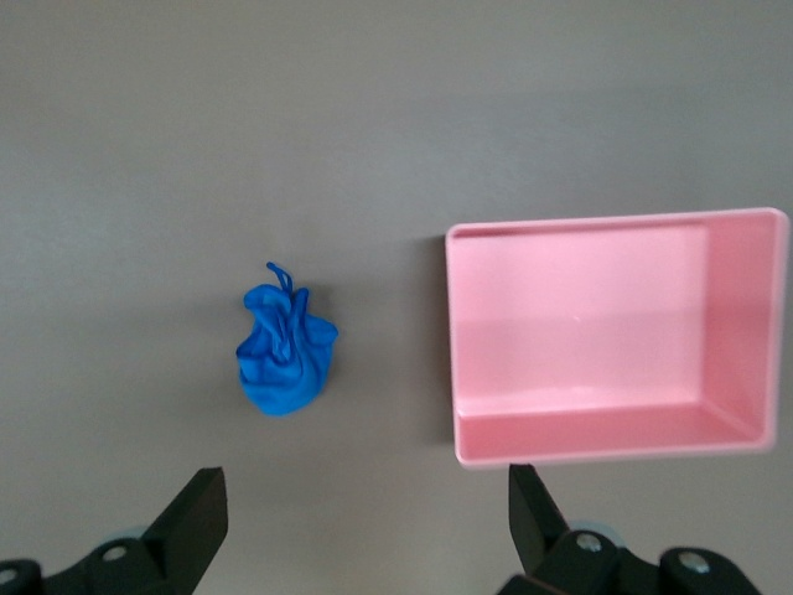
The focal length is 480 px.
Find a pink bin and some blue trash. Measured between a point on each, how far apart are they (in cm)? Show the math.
Pink bin: at (613, 336), depth ~ 56.1 cm
Blue trash: at (286, 351), depth ~ 51.7 cm
Difference across the image ~ 37.3 cm
Depth difference = 56.1 - 51.7 = 4.4 cm
Straight-line distance = sqrt(difference across the image**2 + depth difference**2) = sqrt(37.3**2 + 4.4**2) = 37.6 cm
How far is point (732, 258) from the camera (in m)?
0.510
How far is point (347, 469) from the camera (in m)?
0.590
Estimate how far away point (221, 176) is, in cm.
53.1
